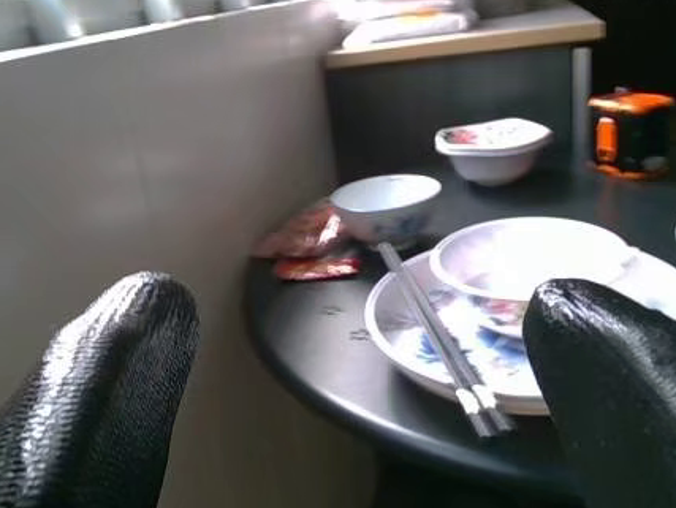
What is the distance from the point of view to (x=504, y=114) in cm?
93.3

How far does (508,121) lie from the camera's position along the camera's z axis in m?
0.851

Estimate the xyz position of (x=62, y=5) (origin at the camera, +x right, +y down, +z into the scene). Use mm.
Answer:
(-213, -193, 487)

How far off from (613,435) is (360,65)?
0.916 m

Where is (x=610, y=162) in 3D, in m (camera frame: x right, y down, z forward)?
(0.324, -0.110, 0.773)

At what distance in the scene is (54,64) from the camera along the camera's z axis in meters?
0.404

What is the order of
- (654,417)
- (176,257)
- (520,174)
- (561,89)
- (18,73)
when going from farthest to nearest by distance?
(561,89), (520,174), (176,257), (18,73), (654,417)

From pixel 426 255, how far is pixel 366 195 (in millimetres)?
187

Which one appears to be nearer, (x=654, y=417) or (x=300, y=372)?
(x=654, y=417)

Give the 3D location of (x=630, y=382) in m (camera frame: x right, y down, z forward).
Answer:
(0.034, 0.015, 0.076)

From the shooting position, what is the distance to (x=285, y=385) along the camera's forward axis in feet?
1.582

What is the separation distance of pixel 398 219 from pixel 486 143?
28.9 cm

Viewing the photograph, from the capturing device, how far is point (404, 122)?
97.2 cm

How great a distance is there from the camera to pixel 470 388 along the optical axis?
358mm

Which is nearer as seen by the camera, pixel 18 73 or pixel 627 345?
pixel 627 345

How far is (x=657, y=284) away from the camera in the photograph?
461 mm

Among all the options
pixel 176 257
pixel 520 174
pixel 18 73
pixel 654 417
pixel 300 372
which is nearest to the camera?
pixel 654 417

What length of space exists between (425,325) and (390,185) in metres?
0.293

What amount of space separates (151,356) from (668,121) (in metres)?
0.789

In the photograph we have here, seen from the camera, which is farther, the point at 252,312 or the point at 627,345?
the point at 252,312

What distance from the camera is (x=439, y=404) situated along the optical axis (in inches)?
16.37

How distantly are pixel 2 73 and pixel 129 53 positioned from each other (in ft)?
0.450

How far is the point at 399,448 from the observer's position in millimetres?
398
